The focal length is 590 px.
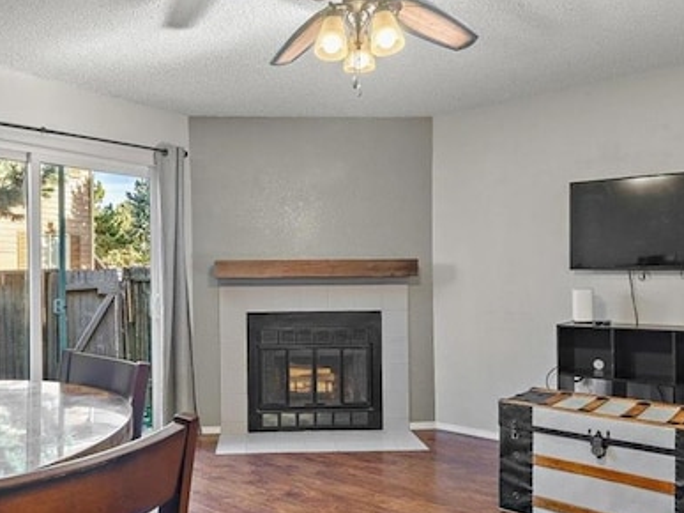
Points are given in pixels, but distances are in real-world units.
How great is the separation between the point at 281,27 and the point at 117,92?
1.45 metres

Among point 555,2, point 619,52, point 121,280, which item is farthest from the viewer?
point 121,280

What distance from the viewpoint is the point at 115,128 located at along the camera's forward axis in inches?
150

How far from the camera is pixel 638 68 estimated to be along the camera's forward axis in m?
3.60

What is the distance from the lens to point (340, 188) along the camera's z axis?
439cm

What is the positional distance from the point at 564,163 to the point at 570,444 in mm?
1963

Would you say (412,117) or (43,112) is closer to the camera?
(43,112)

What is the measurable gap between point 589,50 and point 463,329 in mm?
1946

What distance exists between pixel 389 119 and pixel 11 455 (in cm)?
389

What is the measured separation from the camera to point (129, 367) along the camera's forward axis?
1478 mm

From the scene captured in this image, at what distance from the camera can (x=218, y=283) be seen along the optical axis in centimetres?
424

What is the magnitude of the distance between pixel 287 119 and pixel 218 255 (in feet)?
3.62

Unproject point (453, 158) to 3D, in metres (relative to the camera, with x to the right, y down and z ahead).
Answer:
(0.79, -0.70, 4.41)

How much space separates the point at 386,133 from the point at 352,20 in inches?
95.6

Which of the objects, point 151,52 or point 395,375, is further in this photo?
point 395,375

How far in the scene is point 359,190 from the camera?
4408mm

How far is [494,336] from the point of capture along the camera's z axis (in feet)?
13.7

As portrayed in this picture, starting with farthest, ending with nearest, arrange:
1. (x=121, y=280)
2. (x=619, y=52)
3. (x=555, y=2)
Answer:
(x=121, y=280)
(x=619, y=52)
(x=555, y=2)

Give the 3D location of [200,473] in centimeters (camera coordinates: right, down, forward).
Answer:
(-83, 127, 335)

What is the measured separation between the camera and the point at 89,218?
375cm

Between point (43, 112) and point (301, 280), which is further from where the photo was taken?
point (301, 280)

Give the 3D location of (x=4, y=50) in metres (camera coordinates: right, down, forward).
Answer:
(-1.71, -1.04, 2.92)

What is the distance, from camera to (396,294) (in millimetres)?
4389
